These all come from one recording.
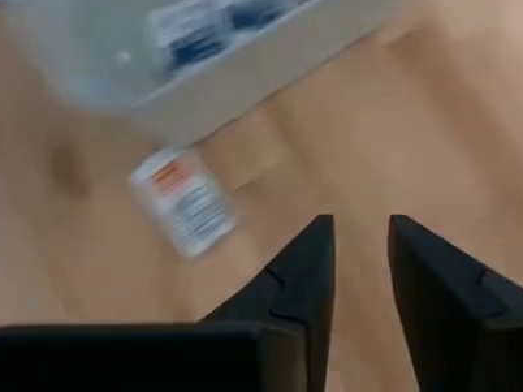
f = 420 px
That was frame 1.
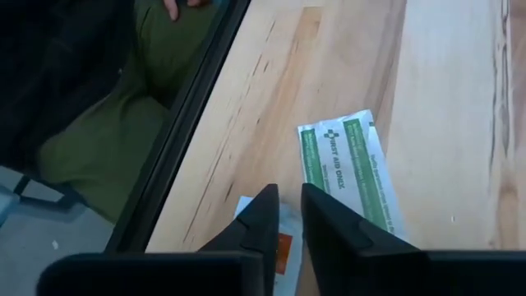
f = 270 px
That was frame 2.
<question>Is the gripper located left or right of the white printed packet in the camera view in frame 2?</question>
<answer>left</answer>
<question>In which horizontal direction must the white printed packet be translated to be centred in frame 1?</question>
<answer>right</answer>
